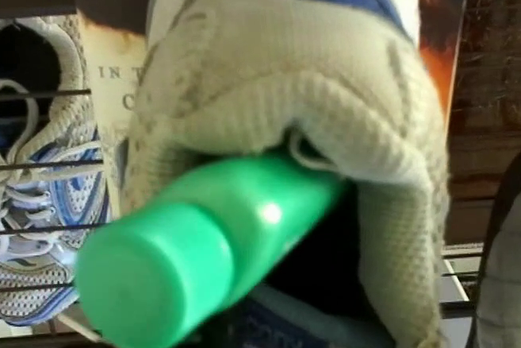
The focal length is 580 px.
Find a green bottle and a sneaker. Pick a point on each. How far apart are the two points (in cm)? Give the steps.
Green bottle: pixel (171, 276), depth: about 9.0 cm
Sneaker: pixel (13, 57), depth: about 32.7 cm
Difference in the image plane: about 16.7 cm
Depth difference = 32.7 - 9.0 = 23.7 cm
Straight-line distance = sqrt(difference in the image plane^2 + depth difference^2) = sqrt(16.7^2 + 23.7^2) = 29.0 cm
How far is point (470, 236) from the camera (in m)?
0.638
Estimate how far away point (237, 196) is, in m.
0.103
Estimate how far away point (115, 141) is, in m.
0.215
